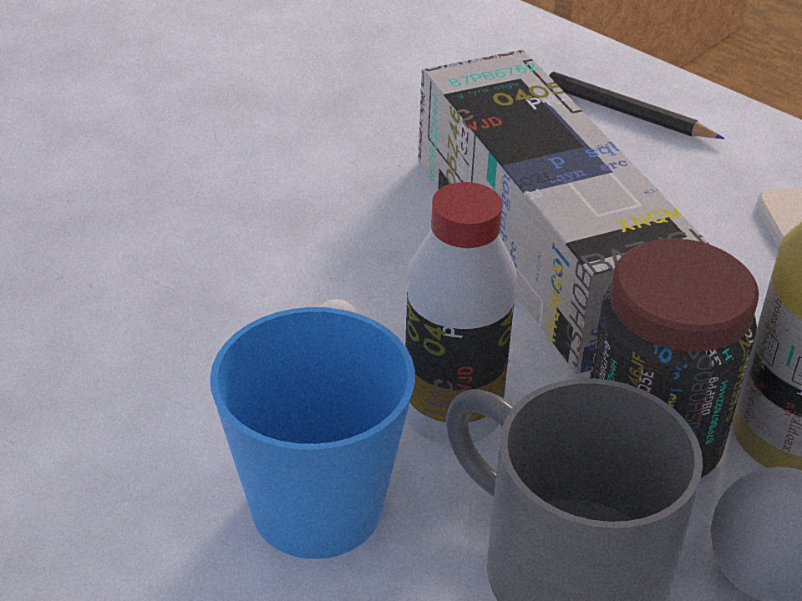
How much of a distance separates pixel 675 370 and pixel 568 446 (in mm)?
58

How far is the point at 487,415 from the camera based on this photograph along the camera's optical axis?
21.14 inches

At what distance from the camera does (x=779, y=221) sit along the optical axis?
735mm

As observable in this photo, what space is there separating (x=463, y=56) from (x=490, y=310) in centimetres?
37.2

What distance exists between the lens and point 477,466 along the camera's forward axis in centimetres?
56.5

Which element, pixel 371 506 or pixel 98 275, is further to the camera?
pixel 98 275

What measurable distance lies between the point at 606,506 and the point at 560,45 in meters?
0.42

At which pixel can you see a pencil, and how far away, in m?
[632, 107], 0.825 m

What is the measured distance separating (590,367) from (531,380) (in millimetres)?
31

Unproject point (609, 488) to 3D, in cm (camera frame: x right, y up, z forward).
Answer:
(9.3, -8.4, 57.0)

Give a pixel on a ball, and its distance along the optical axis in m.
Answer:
(762, 533), 0.512 m

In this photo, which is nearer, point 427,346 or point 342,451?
point 342,451

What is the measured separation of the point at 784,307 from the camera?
55.2 cm

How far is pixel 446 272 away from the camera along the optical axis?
1.802ft

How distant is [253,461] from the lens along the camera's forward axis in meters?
0.51

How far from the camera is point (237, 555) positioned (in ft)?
1.83

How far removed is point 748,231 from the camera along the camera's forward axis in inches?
29.18

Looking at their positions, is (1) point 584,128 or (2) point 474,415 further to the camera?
(1) point 584,128

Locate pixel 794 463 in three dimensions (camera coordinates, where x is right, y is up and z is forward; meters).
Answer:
(0.182, -0.076, 0.592)
